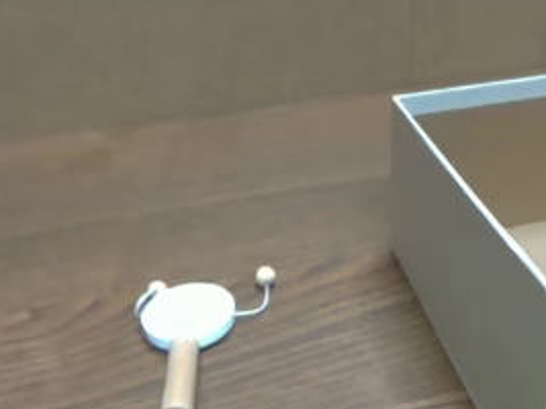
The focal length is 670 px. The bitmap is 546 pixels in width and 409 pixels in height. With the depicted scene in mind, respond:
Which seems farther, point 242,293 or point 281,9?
point 281,9

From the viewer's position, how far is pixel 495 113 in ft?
1.214

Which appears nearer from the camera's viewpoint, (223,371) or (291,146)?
(223,371)

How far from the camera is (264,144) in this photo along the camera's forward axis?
55.6 cm

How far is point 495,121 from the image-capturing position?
14.69 inches

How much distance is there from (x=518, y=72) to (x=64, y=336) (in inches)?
19.19

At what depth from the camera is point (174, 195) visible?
496mm

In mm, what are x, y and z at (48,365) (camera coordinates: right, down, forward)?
(-117, 84, 358)

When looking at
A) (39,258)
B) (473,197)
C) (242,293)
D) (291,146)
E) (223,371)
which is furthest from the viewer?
(291,146)

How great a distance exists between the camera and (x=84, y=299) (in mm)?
402

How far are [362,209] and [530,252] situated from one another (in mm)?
116

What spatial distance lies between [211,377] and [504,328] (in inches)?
5.97

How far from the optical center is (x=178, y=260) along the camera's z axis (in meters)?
0.428

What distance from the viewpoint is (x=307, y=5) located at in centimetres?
57.3

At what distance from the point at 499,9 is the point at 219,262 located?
375 millimetres

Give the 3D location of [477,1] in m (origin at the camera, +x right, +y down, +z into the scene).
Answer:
(0.189, -0.188, 0.594)

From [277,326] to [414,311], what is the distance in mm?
76

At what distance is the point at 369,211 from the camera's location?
0.454 m

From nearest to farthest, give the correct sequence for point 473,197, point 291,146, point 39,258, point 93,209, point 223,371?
point 473,197
point 223,371
point 39,258
point 93,209
point 291,146

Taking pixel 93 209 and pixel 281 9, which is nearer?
pixel 93 209

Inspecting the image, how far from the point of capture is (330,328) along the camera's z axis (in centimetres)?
36.1

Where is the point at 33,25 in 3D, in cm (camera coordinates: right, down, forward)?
(-19.3, -14.5, 54.8)

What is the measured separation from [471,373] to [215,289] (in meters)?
0.150
